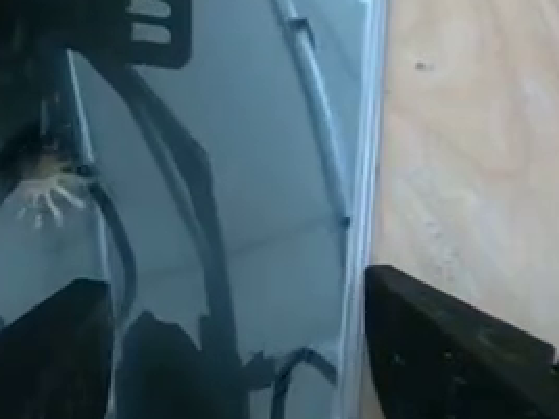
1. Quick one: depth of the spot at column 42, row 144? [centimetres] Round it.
13 centimetres
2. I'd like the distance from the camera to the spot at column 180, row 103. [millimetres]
128 millimetres
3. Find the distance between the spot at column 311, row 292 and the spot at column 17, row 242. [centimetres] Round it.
6 centimetres
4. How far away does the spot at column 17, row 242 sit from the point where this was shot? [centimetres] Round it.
13 centimetres
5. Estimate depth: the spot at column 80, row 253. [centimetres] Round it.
12 centimetres
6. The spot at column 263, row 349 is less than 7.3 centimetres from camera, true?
no
